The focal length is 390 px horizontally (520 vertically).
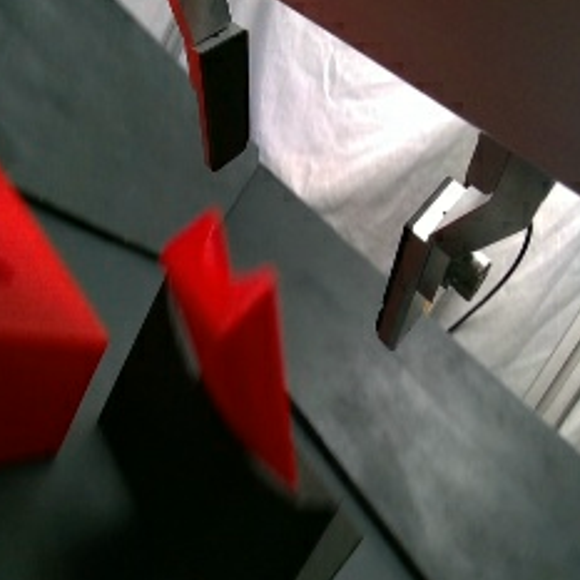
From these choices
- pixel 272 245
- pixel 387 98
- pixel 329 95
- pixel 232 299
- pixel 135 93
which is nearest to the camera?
pixel 232 299

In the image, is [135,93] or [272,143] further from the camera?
[272,143]

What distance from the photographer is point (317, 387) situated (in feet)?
1.349

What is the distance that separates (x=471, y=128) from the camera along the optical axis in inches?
22.42

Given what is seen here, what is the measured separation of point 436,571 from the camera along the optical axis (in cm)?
32.1

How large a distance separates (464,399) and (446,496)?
3.61 inches

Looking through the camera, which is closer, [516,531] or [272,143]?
[516,531]

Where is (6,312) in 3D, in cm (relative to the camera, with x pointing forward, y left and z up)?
(13.4, 10.1, -0.6)

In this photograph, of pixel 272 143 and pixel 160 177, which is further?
pixel 272 143

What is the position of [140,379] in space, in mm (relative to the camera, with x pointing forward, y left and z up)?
(195, 76, -34)

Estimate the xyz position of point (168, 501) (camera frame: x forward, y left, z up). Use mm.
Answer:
(175, 56, -73)

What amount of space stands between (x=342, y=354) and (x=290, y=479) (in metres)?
0.290

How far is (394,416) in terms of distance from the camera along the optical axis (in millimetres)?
399

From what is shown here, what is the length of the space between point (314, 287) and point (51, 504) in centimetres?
37.0

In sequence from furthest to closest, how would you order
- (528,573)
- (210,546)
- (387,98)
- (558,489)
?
(387,98), (558,489), (528,573), (210,546)

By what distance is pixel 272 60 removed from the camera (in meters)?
0.781

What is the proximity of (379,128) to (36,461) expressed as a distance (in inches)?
24.09

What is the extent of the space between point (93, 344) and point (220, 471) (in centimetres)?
6.7

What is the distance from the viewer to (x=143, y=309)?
343 mm

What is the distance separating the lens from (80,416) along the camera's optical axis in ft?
0.656

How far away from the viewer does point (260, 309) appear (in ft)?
0.409

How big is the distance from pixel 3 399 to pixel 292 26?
30.44 inches

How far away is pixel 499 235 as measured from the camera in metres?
0.092
